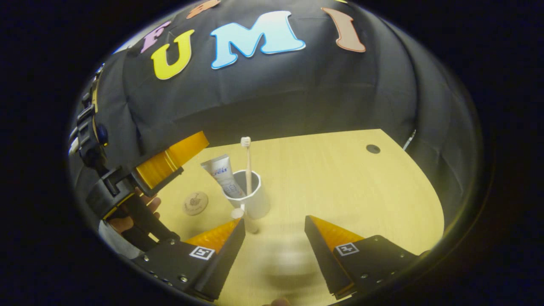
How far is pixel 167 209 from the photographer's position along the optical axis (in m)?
0.311

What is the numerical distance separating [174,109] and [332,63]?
28.04 inches

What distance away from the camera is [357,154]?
0.379 metres

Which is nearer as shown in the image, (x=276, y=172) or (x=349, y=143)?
(x=276, y=172)

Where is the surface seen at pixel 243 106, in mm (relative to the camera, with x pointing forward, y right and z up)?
(476, -112, 216)

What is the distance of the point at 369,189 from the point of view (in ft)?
0.883

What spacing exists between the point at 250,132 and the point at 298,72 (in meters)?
0.329

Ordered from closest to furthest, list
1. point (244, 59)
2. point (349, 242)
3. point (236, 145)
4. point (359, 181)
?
point (349, 242)
point (359, 181)
point (244, 59)
point (236, 145)

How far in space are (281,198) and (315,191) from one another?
8.3 cm

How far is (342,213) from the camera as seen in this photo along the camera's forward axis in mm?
240

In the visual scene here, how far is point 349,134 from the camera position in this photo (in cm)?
47.9

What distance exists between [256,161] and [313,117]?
0.924ft

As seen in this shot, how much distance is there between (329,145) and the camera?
1.472ft

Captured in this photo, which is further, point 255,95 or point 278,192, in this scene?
point 255,95

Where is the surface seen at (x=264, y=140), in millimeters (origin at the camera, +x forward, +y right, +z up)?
(551, -32, 72)

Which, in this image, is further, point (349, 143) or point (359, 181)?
point (349, 143)

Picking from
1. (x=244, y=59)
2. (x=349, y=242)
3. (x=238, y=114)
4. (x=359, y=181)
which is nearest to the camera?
(x=349, y=242)

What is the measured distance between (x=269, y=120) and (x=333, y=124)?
0.836 feet

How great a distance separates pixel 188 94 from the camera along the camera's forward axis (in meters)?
0.455

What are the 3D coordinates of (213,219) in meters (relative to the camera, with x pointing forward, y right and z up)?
(0.282, -0.145, -0.176)

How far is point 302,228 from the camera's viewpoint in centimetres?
23.5

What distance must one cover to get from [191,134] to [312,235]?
0.664 m

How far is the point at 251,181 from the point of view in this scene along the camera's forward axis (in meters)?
0.285
